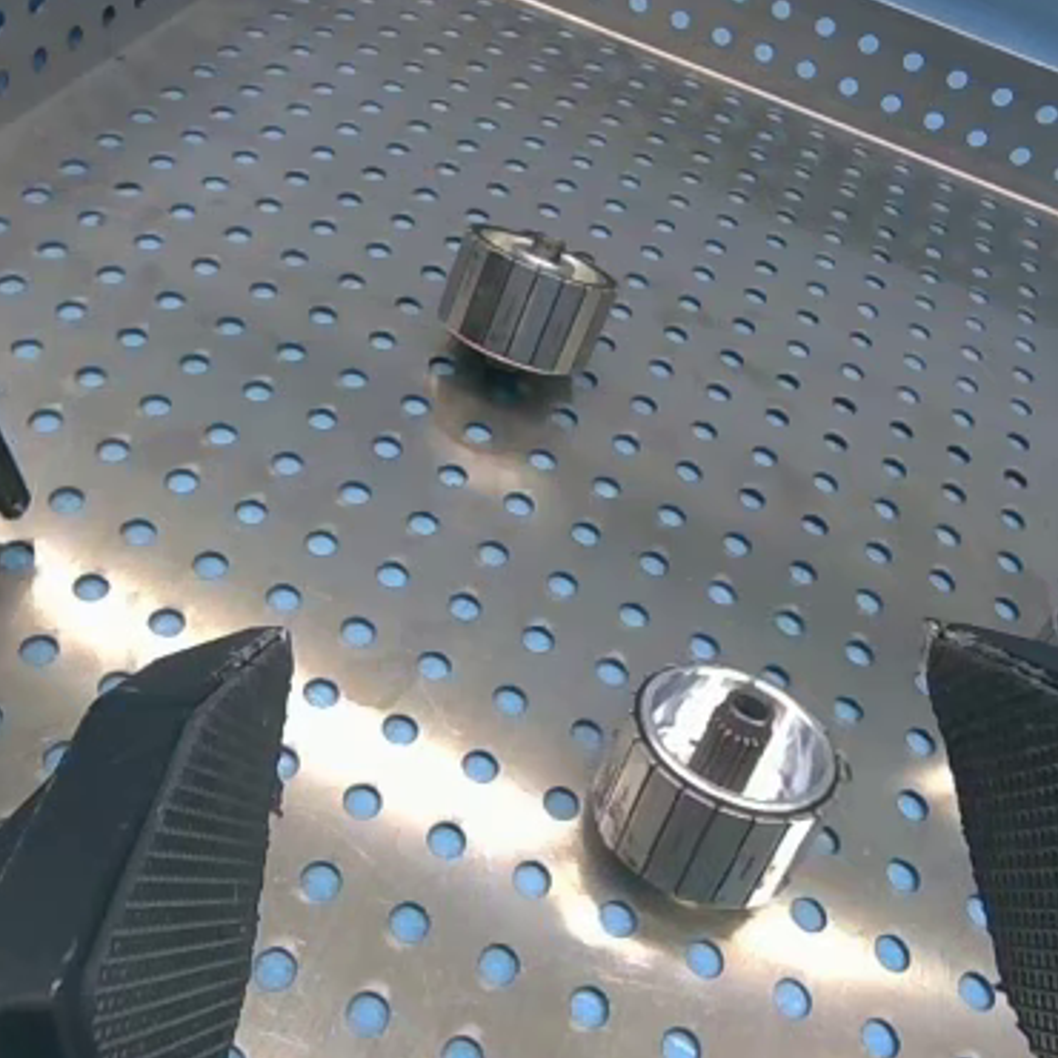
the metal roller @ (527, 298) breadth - 3.5 cm
